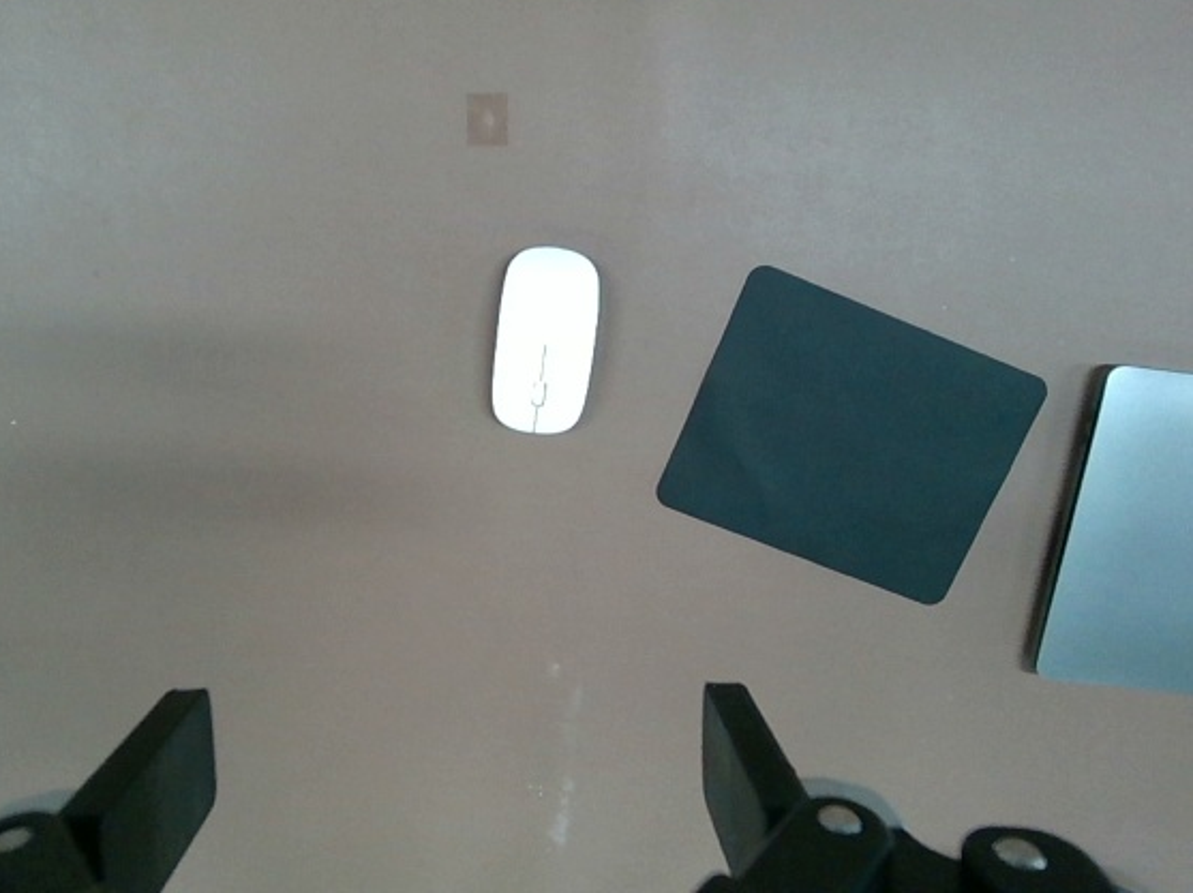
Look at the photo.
Input: In the photo, is the silver laptop further right or further left than the white mouse?
Output: Right
Input: Vertical direction only, in the image: which way is the silver laptop from the white mouse, up or down?
Output: Down
Input: Is the white mouse narrow enough to fit between the fingers when they open to 3 centimetres? Write 1 for yes and 0 for no.
Output: 0
